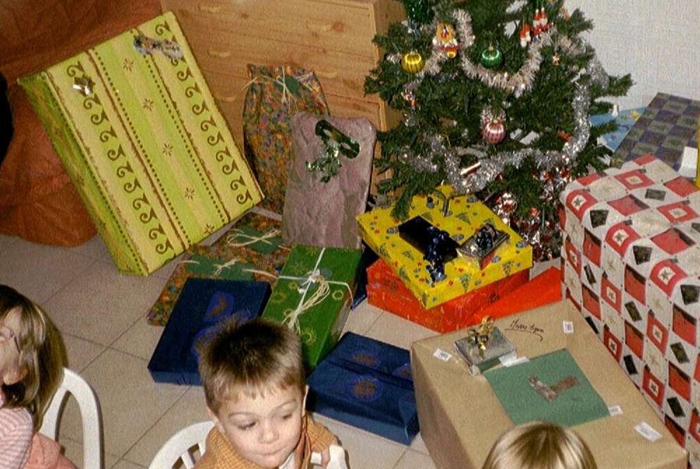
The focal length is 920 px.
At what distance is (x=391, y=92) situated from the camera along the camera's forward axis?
10.3 ft

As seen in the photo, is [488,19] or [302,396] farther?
[488,19]

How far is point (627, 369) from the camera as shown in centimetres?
264

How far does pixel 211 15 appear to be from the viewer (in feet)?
12.1

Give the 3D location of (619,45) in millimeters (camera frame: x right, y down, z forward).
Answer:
(1024, -720, 3418)

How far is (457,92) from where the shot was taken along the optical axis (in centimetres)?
298

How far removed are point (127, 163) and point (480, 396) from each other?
187 cm

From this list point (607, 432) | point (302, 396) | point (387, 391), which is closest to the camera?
point (302, 396)

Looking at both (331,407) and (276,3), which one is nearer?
(331,407)

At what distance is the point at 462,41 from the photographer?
293 cm

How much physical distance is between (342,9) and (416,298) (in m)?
1.06

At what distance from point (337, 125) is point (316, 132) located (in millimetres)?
86

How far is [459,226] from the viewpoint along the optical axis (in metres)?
3.21

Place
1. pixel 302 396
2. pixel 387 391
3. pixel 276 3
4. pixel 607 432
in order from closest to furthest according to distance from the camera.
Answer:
pixel 302 396, pixel 607 432, pixel 387 391, pixel 276 3

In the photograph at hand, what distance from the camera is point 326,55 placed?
346 centimetres

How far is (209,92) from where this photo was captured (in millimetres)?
3860

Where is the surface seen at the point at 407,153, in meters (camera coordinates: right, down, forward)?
(0.20, -0.28, 3.20)

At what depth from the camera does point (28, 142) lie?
12.2 ft

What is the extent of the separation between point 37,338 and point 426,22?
5.10 ft

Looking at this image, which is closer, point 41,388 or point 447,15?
point 41,388

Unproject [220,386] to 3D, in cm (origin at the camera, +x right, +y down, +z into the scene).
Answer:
(-26, 30, 186)

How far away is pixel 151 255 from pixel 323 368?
1071mm

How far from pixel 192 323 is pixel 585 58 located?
1611 mm
